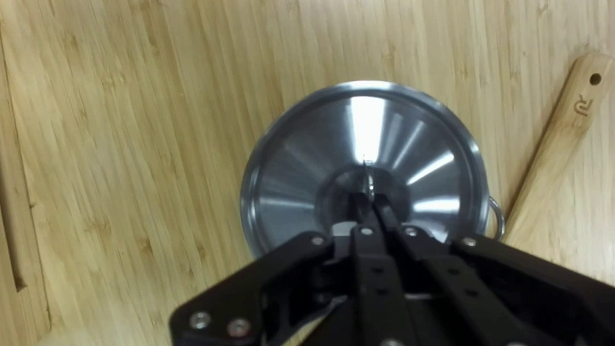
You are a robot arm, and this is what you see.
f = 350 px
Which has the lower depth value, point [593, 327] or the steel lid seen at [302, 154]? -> point [593, 327]
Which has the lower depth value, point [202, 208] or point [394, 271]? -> point [394, 271]
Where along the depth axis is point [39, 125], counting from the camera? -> around 23.8 cm
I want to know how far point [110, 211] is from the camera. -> around 25.1 cm
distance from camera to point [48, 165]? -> around 24.4 cm
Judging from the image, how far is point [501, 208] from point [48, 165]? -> around 32.2 cm
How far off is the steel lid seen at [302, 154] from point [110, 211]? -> around 16.4 cm
